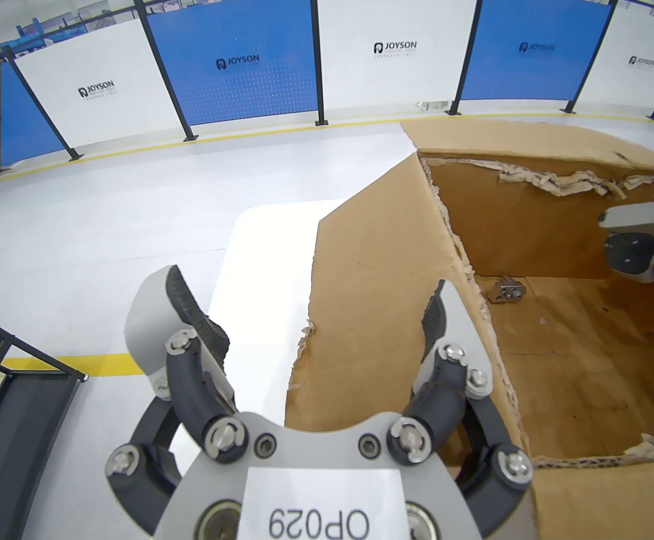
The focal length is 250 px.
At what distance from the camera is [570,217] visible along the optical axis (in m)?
0.244

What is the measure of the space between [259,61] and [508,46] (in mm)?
2448

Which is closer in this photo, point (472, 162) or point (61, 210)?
point (472, 162)

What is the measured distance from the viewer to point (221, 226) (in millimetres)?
1580

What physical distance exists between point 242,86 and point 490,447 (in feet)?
10.102

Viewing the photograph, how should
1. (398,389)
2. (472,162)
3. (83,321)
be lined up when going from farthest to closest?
(83,321), (472,162), (398,389)

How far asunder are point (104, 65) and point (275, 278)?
3271mm

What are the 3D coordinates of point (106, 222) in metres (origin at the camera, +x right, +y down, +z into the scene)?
(-1.546, -0.393, 1.711)

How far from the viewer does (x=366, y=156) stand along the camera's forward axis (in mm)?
2068

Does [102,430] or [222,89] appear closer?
[102,430]

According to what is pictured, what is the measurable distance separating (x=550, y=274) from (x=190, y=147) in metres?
3.007

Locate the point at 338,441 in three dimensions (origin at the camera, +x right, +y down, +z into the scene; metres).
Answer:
(0.006, 0.047, 0.069)

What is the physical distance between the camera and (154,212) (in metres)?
1.735

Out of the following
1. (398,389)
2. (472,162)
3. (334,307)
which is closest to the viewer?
(398,389)

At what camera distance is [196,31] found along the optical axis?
1975 millimetres

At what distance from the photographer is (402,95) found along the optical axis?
99.33 inches

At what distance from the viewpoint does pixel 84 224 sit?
1.722 metres

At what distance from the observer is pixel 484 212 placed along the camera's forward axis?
0.821 feet

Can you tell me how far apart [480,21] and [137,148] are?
12.018 feet

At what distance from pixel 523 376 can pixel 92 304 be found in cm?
173.0

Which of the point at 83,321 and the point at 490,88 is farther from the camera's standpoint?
the point at 490,88

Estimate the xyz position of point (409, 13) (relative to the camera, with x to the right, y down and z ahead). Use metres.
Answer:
(0.806, -2.332, 1.998)

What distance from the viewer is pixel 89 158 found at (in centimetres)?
253.3
